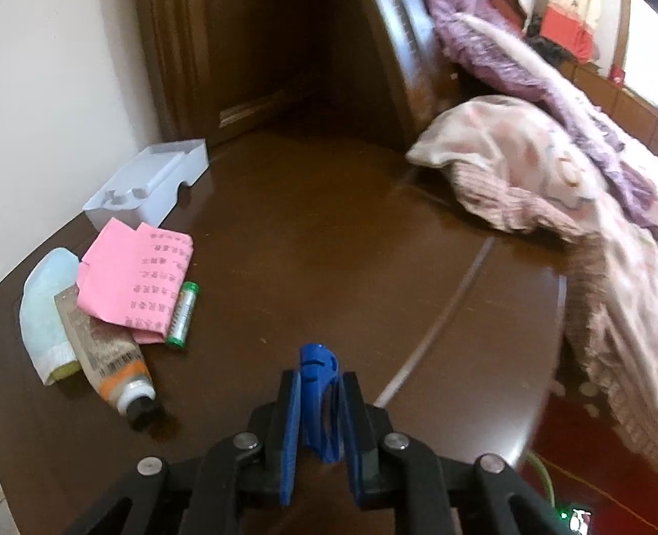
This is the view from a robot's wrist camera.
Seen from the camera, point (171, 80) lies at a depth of 241 mm.
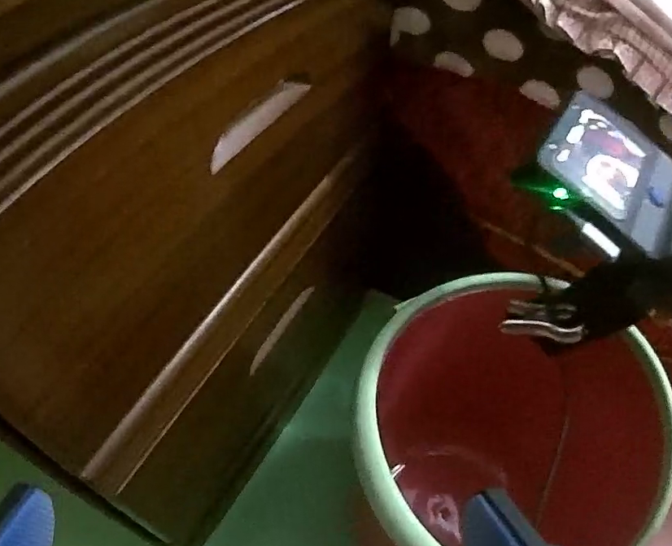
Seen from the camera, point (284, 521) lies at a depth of 483 mm.
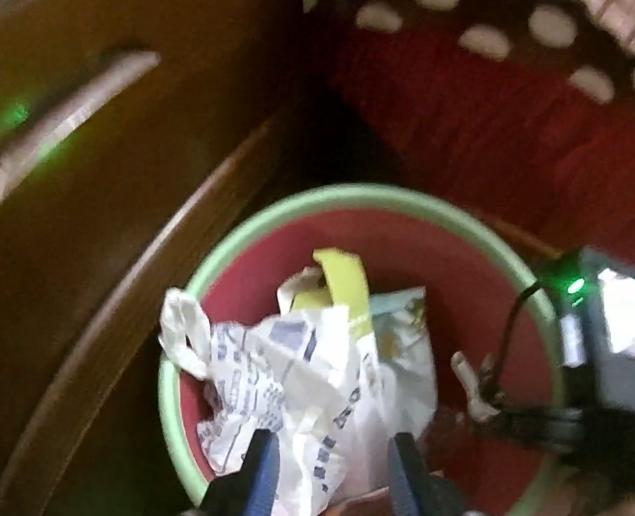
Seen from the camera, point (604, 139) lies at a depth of 237 mm.
